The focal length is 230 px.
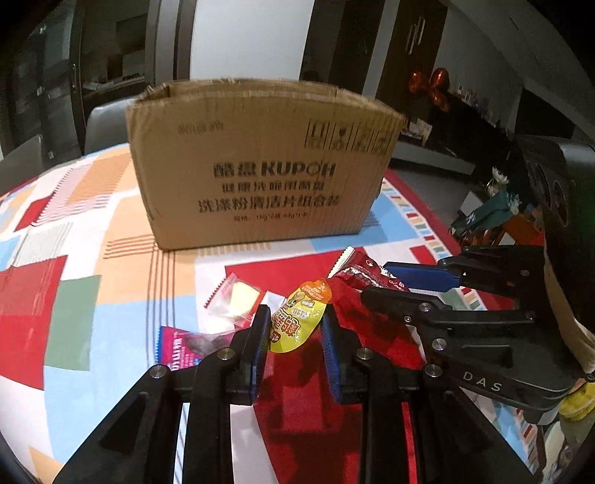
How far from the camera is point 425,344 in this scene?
0.089 meters

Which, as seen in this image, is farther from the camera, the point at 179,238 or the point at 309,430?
the point at 179,238

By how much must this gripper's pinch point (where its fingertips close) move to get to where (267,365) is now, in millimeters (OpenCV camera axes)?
(-21, 51, 30)

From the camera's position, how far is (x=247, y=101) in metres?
0.127

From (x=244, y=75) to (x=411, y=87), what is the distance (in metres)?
1.848

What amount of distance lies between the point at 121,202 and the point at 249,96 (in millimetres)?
259

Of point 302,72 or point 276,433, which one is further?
point 302,72

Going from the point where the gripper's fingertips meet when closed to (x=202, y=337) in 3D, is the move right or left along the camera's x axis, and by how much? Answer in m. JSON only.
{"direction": "left", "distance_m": 0.070}

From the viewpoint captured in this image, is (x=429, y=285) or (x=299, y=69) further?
(x=299, y=69)

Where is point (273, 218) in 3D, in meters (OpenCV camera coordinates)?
(-0.020, -0.033, 0.216)

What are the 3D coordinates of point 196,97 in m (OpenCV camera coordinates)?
(-0.065, -0.102, 0.115)

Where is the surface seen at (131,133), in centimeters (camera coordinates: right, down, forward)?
(-11.7, -8.5, 11.5)

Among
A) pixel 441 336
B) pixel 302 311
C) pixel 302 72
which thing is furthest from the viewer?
pixel 302 72

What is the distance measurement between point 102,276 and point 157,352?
4.72 inches

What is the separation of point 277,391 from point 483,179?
14.003 feet

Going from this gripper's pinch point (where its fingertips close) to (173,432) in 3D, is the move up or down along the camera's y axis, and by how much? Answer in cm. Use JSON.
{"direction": "down", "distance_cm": 2.5}

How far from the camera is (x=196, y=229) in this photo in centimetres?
20.0

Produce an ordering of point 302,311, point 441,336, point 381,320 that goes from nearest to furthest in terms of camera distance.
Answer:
point 441,336
point 302,311
point 381,320

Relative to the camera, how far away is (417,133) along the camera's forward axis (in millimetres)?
1973

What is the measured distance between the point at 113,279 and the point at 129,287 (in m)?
0.025

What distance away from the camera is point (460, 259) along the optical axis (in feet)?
0.436

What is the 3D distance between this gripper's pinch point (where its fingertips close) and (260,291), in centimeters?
7.7

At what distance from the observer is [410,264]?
0.146m

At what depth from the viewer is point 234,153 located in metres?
0.155

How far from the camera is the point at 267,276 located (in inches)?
8.55

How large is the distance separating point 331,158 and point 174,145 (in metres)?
0.126

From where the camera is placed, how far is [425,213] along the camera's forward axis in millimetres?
341
